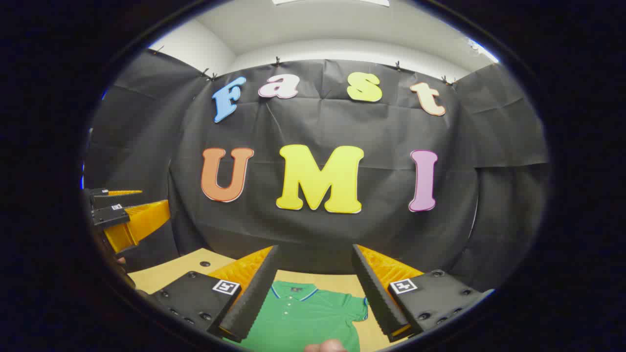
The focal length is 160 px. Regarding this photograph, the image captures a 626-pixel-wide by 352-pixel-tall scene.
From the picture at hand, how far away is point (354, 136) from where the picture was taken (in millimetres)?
649

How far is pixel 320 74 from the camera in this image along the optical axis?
0.714 metres

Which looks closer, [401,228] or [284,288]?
[284,288]

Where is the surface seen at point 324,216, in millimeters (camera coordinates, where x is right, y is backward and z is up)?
(41, -620, -171)

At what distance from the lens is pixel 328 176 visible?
0.633 m

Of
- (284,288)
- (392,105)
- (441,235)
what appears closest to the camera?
(284,288)

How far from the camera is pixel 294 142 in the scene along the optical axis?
2.211ft

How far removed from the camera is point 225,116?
0.692m

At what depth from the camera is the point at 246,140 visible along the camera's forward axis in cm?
67.7

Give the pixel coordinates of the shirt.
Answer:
(305, 317)

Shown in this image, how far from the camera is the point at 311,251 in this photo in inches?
24.18

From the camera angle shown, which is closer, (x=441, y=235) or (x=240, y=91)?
(x=441, y=235)

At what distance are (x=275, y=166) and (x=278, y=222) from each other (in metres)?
0.273

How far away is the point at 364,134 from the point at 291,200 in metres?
0.456

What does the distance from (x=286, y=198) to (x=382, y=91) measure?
802 mm

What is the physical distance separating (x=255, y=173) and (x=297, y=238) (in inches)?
14.62

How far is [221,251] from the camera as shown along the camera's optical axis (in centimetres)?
62.9

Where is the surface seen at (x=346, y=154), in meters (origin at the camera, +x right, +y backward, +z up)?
(0.137, -0.632, 0.118)
